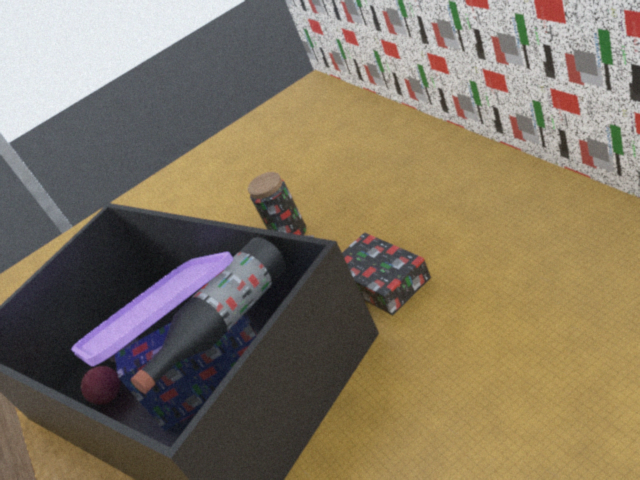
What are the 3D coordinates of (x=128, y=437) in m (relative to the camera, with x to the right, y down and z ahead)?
(-0.254, 0.262, 0.923)

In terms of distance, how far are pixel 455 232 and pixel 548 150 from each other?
9.83 inches

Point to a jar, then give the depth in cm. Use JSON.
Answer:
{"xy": [276, 204], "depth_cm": 141.3}

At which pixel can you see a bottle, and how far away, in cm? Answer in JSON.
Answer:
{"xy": [215, 308], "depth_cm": 105.1}

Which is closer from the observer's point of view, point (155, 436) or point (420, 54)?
point (155, 436)

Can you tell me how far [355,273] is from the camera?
126.0 centimetres

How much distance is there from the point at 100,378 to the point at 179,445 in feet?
1.511

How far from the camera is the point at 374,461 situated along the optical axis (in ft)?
3.337

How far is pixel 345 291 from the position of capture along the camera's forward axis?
1108mm

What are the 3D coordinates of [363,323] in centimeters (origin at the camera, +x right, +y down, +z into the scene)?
(7.2, 13.9, 116.0)

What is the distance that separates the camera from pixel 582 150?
4.174ft

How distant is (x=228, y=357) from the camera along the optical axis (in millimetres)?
1176

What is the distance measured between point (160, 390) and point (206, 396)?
84mm

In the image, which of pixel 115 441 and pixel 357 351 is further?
pixel 357 351

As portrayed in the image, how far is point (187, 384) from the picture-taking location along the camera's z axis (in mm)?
1175

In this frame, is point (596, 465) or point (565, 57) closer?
point (596, 465)

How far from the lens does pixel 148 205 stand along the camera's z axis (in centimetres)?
184.2

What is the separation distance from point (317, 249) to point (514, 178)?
501 millimetres

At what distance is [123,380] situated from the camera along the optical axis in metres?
1.124
